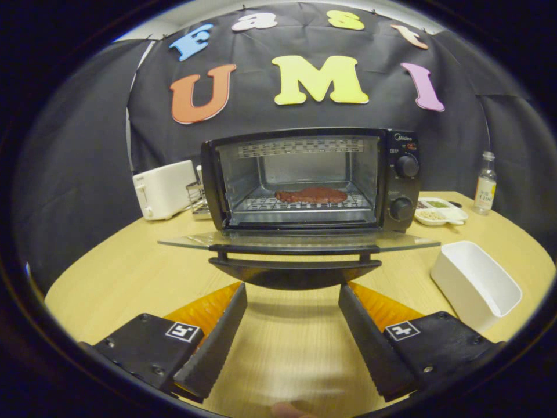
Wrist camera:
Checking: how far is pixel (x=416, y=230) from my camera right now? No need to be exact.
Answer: 12 inches
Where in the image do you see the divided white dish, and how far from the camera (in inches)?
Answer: (x=439, y=212), 13 inches
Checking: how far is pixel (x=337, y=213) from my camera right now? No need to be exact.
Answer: 12 inches
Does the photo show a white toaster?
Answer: yes
